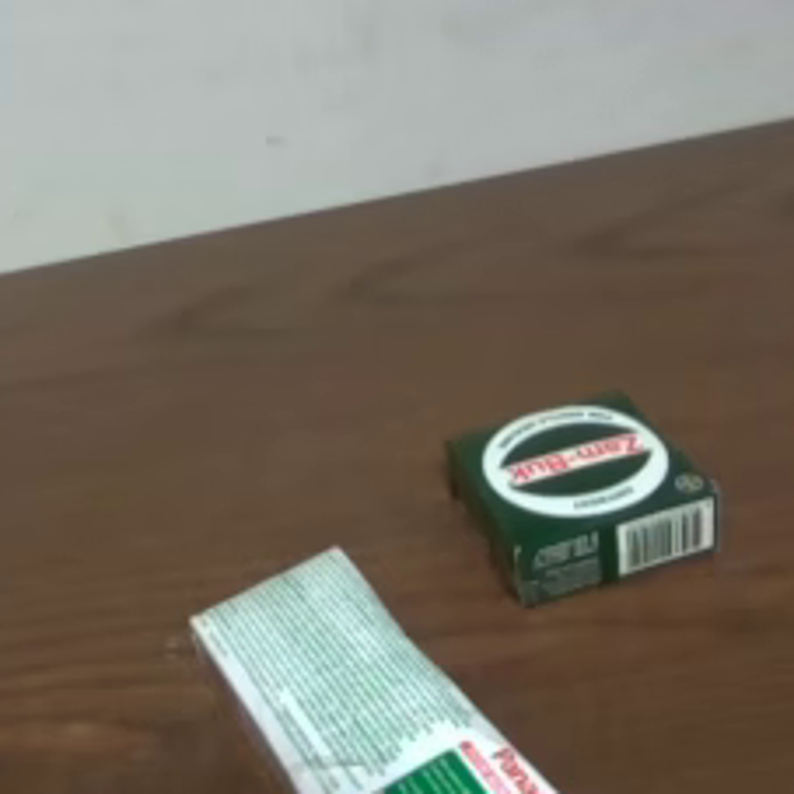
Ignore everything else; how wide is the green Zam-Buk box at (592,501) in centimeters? 6.5 cm
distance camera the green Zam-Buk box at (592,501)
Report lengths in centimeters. 33.5 cm
